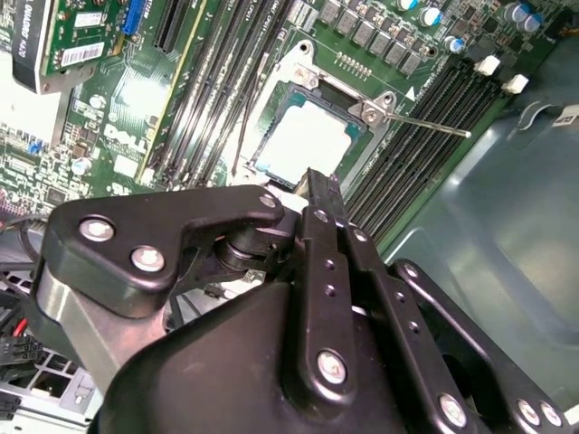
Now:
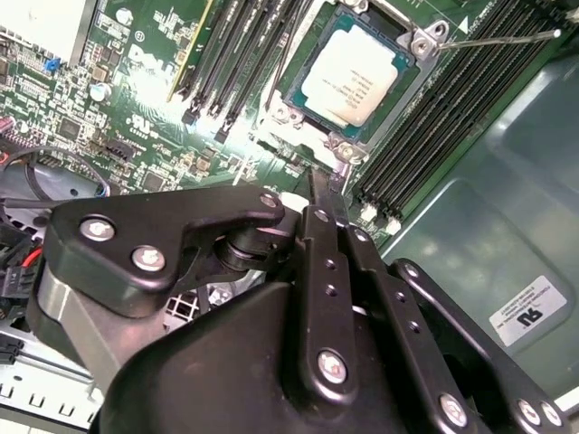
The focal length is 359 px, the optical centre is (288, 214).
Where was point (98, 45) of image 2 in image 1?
[76, 126]
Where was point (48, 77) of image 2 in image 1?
[33, 154]
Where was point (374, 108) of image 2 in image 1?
[335, 169]
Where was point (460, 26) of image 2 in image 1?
[407, 95]
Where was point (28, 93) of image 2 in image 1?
[16, 169]
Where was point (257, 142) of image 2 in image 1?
hidden
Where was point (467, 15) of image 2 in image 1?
[412, 85]
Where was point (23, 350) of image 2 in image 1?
[20, 404]
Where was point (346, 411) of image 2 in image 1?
on the gripper
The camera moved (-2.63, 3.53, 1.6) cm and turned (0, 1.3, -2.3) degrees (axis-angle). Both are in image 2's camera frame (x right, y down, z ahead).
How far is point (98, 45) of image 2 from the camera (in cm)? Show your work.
Same point in image 1: (76, 126)
Lens distortion: small
Corrected for the turn = (76, 126) rotated by (0, -1.3, 2.3) degrees = (69, 116)
Disparity in y = 116 − 45 = 71 px
Pixels from centre = 116 − 214 = -98 px
Depth = (focal length × move down − pixels from centre × move ahead) ÷ disparity = (359 × 3.53 − (-98) × 1.6) ÷ 71 = (1267.27 − (-156.8)) ÷ 71 = 1424.07 ÷ 71 = 20.1 cm
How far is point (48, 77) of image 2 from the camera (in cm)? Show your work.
Same point in image 1: (33, 154)
Lens distortion: small
Corrected for the turn = (33, 154) rotated by (0, -1.3, 2.3) degrees = (23, 142)
Disparity in y = 142 − 77 = 65 px
Pixels from centre = 142 − 214 = -72 px
Depth = (focal length × move down − pixels from centre × move ahead) ÷ disparity = (359 × 3.53 − (-72) × 1.6) ÷ 65 = (1267.27 − (-115.2)) ÷ 65 = 1382.47 ÷ 65 = 21.3 cm
